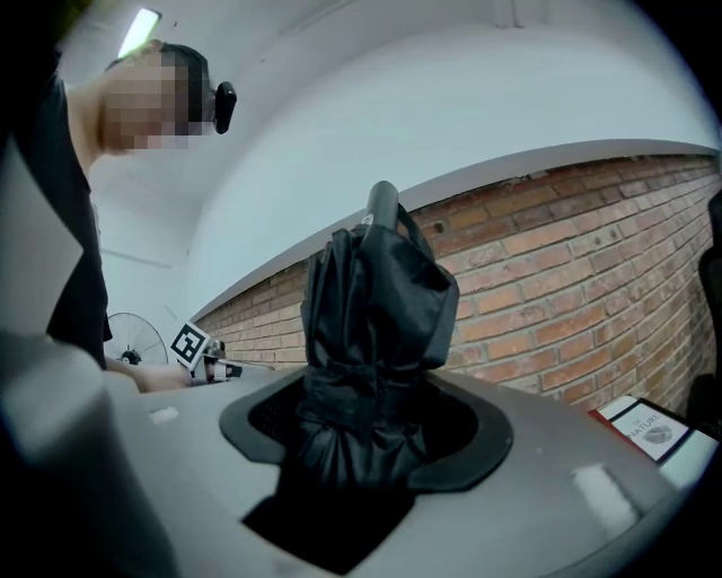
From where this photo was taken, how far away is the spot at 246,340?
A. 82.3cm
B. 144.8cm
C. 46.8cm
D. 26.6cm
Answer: A.
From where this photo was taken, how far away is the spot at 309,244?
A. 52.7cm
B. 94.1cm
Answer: A.
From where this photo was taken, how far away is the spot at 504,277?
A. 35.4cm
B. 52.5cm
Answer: A.
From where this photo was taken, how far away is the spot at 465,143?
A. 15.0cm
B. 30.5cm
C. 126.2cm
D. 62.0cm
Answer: B.
